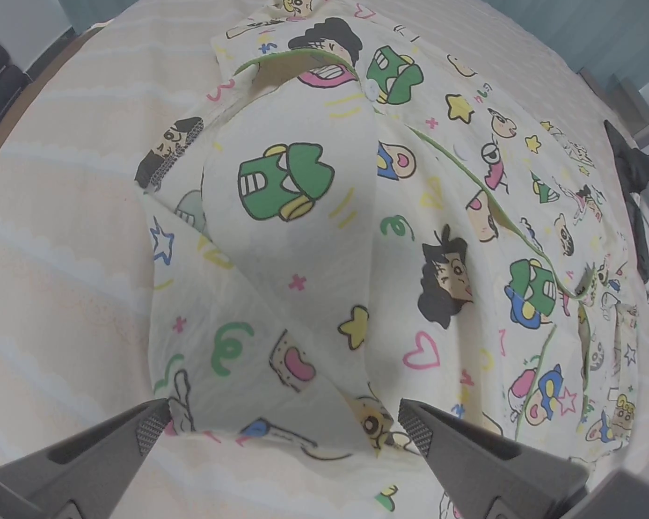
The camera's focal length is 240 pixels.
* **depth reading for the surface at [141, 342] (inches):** 3.9
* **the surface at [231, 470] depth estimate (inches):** 3.5
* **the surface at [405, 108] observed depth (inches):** 6.3
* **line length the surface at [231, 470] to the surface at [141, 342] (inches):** 3.3
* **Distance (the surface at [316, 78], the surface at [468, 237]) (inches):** 4.9
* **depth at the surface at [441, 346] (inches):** 4.8
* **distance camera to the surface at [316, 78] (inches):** 4.9
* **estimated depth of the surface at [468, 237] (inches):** 5.1
